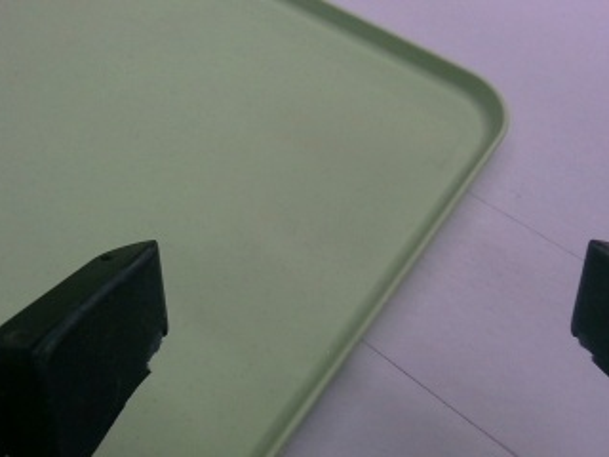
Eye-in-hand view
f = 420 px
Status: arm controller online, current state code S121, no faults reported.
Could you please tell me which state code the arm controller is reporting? The arm controller is reporting state code S121.
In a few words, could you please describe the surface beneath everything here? A pale, lilac-tinted surface with thin dark lines
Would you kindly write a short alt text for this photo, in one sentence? A robot gripper's dark fingers hover over the corner of an empty pale green tray on a light surface.
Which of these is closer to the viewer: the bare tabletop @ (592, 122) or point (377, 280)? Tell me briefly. point (377, 280)
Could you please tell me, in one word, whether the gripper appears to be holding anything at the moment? No
